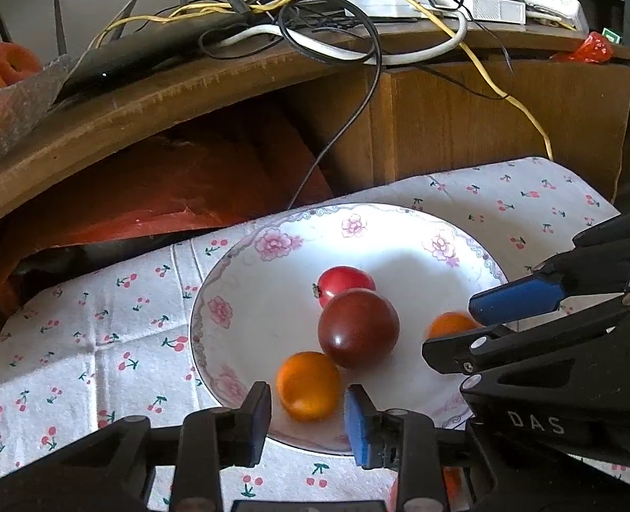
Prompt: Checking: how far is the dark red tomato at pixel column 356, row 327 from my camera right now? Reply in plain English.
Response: I'd estimate 18.3cm.

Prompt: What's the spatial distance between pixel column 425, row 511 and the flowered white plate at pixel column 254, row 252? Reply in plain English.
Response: Just about 21.7cm.

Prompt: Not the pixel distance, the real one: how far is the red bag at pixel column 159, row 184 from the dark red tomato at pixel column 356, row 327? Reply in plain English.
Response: Estimated: 21.8cm.

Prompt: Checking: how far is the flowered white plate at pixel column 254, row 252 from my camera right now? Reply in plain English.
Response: The camera is 25.8cm from the flowered white plate at pixel column 254, row 252.

